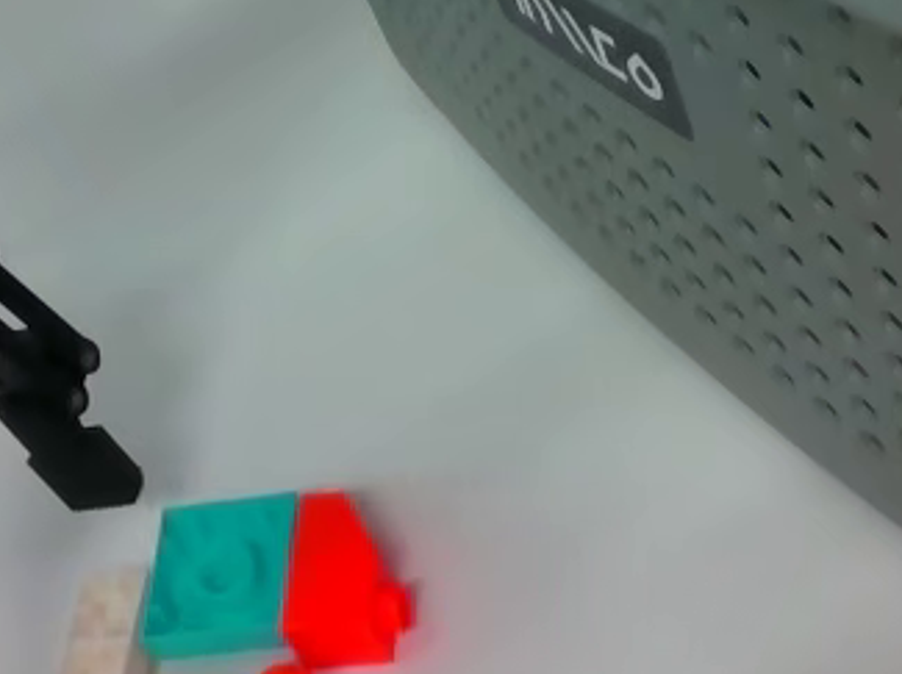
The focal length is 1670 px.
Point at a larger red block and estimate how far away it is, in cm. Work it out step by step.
Position in the image: (351, 611)
Opposite edges: (346, 497), (346, 664)
Size in the image = 664 - 497 = 167 px
Actual size ≈ 3.2 cm
Distance from the camera = focal length × actual size / size in the image = 1670 × 3.2 / 167 = 32.0 cm
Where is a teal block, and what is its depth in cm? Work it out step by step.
Position in the image: (220, 569)
Opposite edges: (210, 653), (226, 504)
Size in the image = √((226 - 210)² + (653 - 504)²) = 150 px
Actual size ≈ 3.1 cm
Distance from the camera = focal length × actual size / size in the image = 1670 × 3.1 / 150 = 34.5 cm
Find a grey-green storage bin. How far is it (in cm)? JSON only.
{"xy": [886, 176], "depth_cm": 22.0}
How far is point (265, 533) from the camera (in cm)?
34.6
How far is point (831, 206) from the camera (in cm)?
24.2
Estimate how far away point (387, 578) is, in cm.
33.0
